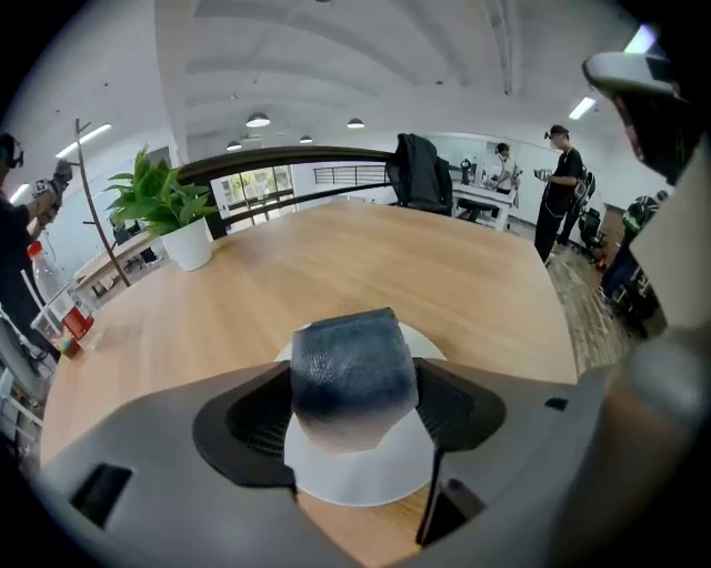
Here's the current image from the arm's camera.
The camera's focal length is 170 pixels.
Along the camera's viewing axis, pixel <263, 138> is 4.539 m out.
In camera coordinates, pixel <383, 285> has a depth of 0.233 m.
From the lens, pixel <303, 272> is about 0.267 m away.
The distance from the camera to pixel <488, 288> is 0.217 m.
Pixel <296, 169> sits 6.966 m from the camera.
